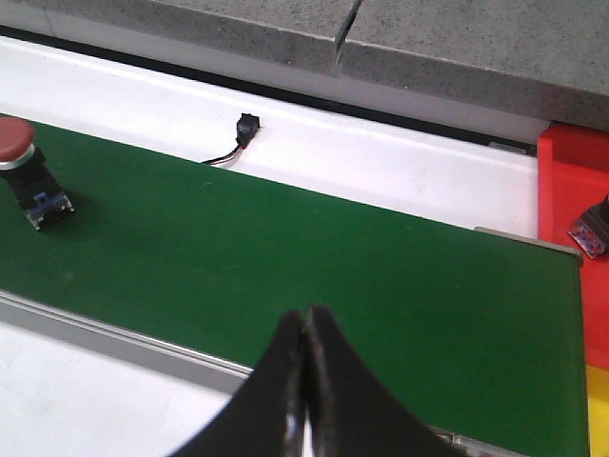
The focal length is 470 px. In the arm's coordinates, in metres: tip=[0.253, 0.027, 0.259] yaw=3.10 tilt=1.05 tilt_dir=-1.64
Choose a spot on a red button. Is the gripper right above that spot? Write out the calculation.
Red button: pixel (15, 130)
Spot straight below the gripper: below the image
Error right in the image ≈ -0.181 m
Error up in the image ≈ 0.184 m
Image right, in the arm's axes = (cos(yaw), sin(yaw)) = (cos(3.10), sin(3.10)) = (-0.999, 0.042)
Image up, in the arm's axes = (-sin(yaw), cos(yaw)) = (-0.042, -0.999)
Move = error right * image right + error up * image up = -0.181 * (-0.999, 0.042) + 0.184 * (-0.042, -0.999) = (0.173, -0.191) m
New position = tip + move = (0.253, 0.027) + (0.173, -0.191) = (0.426, -0.164) m
Distance to move = sqrt(0.173^2 + (-0.191)^2) = 0.258 m
Lined up (within 0.02 m)? 0.258 >= 0.02, so no
